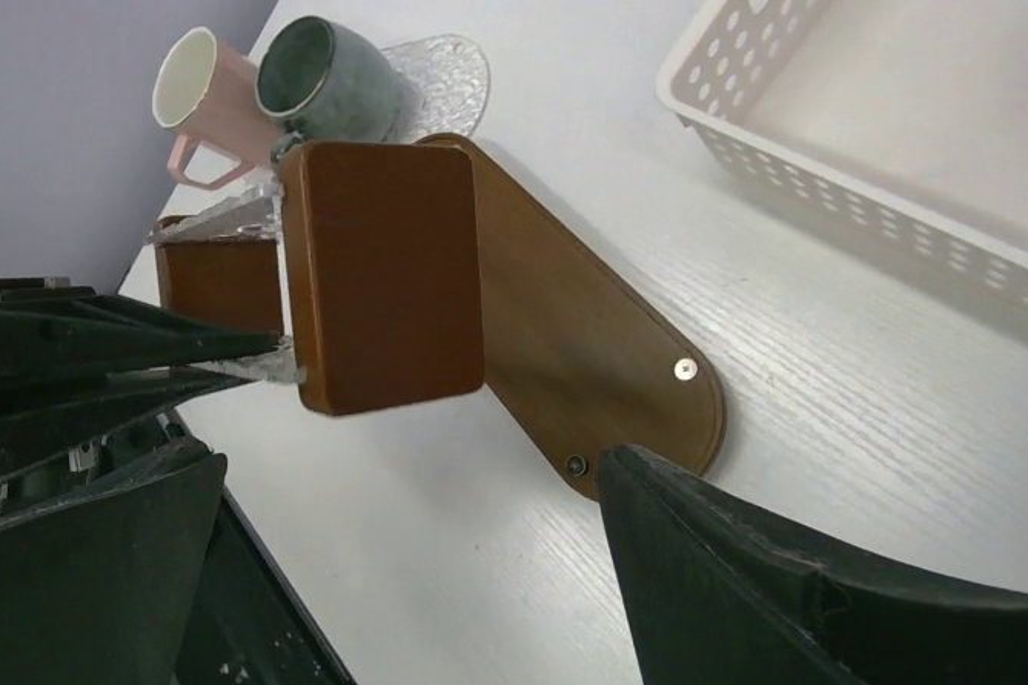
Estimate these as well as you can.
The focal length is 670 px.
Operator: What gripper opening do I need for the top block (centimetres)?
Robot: Maybe 6.0 cm.
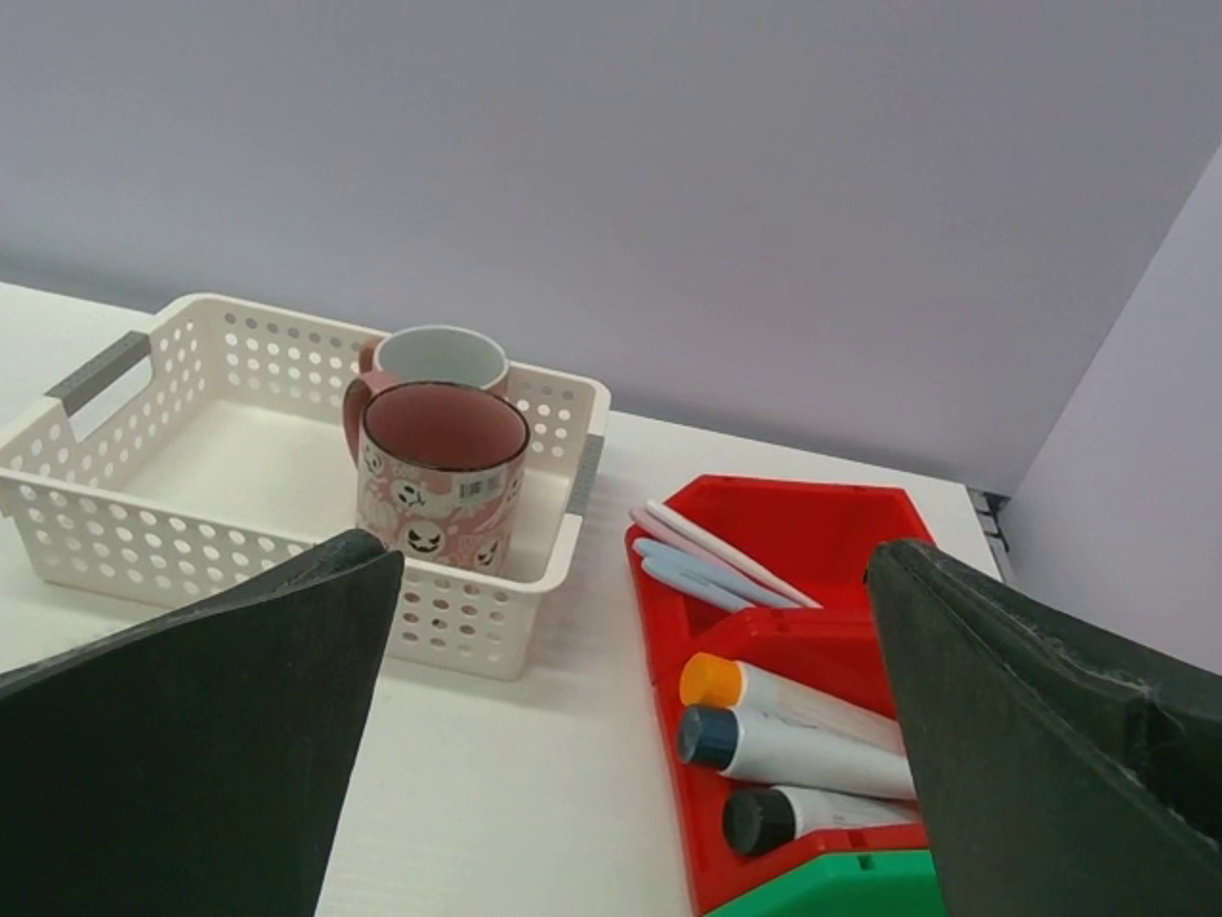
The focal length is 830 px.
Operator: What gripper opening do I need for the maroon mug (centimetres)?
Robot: Maybe 8.6 cm.
